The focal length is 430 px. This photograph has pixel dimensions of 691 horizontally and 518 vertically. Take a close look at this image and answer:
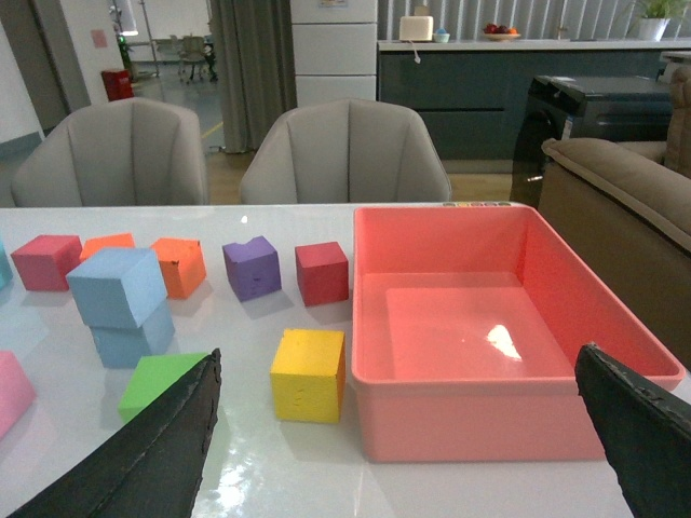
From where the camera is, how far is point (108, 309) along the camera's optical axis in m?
0.425

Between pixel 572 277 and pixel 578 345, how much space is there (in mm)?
73

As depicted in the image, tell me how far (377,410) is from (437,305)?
0.260 m

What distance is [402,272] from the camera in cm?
62.9

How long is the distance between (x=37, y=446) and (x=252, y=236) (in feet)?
1.438

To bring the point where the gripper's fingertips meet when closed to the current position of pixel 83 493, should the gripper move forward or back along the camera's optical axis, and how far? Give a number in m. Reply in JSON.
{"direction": "back", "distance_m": 0.039}

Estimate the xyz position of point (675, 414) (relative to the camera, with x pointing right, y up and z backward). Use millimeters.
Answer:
(57, -26, -73)

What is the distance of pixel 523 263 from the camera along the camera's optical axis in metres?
0.598

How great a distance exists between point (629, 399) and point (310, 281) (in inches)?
18.93

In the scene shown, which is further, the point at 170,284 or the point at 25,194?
the point at 25,194

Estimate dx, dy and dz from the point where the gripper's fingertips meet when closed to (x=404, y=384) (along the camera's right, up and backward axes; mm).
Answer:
(34, -64, -207)

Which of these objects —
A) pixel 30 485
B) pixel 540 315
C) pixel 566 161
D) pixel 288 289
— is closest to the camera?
pixel 30 485

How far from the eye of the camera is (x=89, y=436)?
40.0cm

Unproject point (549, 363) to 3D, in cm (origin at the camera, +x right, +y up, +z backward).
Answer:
(22.1, -10.8, -46.6)

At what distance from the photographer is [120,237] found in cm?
60.1

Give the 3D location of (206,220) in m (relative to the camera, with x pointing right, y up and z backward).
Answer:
(-0.265, 0.083, -0.819)

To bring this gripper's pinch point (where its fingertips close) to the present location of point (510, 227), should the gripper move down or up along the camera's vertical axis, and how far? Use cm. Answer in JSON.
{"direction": "up", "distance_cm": 7.4}

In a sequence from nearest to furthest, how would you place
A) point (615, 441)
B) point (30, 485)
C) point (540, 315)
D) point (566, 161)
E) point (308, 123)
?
point (615, 441) → point (30, 485) → point (540, 315) → point (308, 123) → point (566, 161)

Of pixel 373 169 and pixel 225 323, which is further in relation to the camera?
pixel 373 169

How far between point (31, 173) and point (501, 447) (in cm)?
117.0

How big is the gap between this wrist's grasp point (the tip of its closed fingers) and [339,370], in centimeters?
29.9

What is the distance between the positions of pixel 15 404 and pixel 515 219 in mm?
611

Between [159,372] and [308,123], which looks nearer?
[159,372]

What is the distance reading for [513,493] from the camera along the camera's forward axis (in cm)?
34.3

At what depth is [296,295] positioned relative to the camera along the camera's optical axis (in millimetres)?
595

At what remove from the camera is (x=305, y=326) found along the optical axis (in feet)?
1.761

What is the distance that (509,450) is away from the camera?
35.4cm
